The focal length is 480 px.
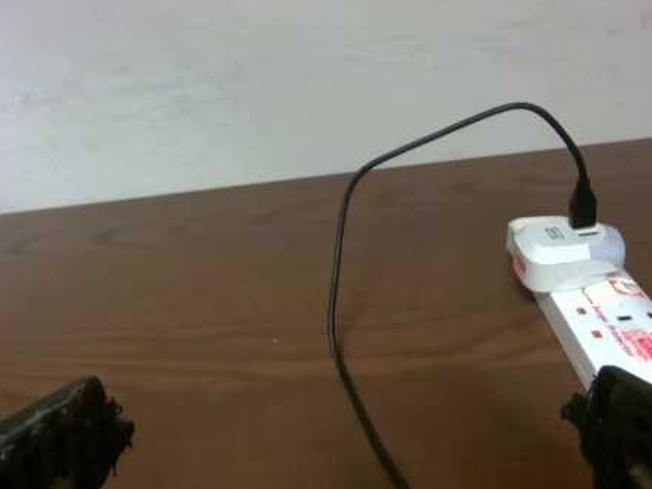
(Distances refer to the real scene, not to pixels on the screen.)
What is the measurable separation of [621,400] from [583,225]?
0.928 feet

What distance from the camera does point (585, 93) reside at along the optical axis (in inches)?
21.17

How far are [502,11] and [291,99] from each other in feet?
0.828

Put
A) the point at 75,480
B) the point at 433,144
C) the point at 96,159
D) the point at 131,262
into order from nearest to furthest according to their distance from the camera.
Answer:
the point at 75,480 → the point at 131,262 → the point at 433,144 → the point at 96,159

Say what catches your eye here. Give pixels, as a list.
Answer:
- thin black charger cable (334, 284)

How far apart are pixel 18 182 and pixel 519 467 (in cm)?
69.7

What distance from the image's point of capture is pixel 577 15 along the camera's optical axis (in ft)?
1.630

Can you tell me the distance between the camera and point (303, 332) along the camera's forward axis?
369 mm

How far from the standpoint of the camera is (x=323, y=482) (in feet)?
0.853

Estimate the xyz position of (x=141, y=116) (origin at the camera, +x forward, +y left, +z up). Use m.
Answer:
(0.597, 0.229, 0.159)

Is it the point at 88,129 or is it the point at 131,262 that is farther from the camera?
the point at 88,129

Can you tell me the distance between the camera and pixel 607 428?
8.6cm

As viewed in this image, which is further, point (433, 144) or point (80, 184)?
point (80, 184)

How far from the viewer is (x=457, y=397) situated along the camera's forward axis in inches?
11.47

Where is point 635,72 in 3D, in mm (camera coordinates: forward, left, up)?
(522, -348, 193)

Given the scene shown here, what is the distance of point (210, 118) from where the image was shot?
59.1 cm

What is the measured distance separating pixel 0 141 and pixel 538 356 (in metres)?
0.682

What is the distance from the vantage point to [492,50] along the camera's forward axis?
20.58 inches
